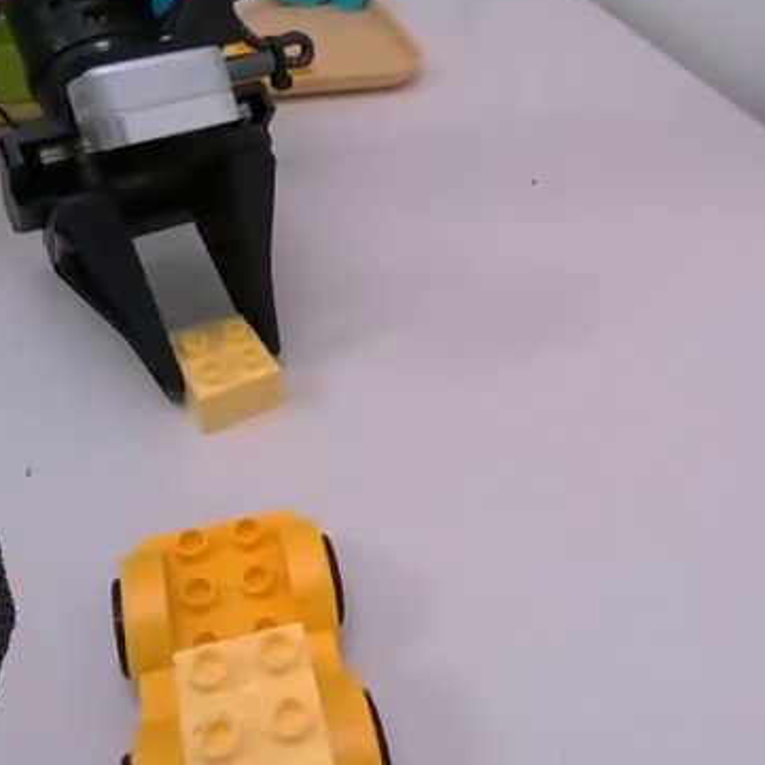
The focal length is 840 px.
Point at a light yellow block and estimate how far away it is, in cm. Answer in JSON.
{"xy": [248, 689], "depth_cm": 19.2}
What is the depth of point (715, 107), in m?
0.551
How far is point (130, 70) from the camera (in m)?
0.250
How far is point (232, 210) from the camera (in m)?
0.315
